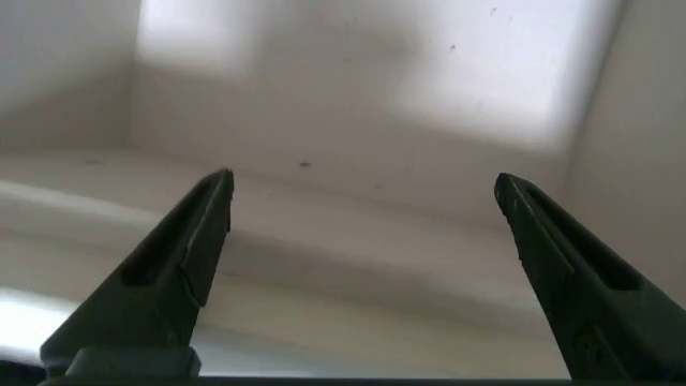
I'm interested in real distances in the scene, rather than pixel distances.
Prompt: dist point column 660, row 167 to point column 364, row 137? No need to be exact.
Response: 18 cm

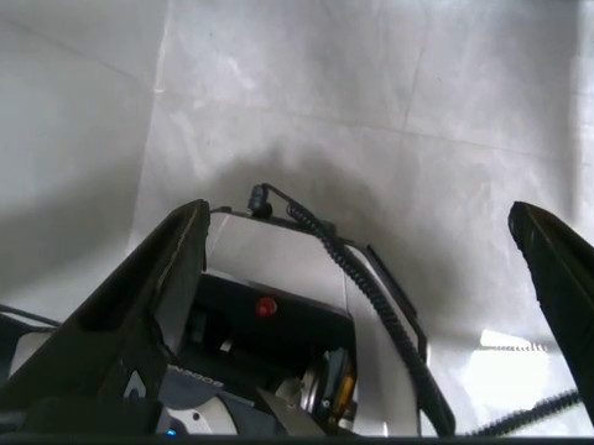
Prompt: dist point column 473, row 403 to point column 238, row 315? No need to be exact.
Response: 48 cm

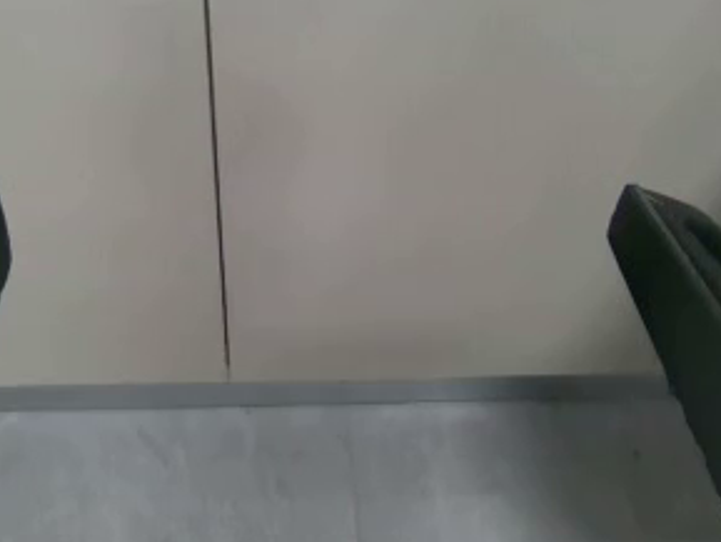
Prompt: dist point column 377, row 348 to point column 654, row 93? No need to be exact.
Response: 31 cm

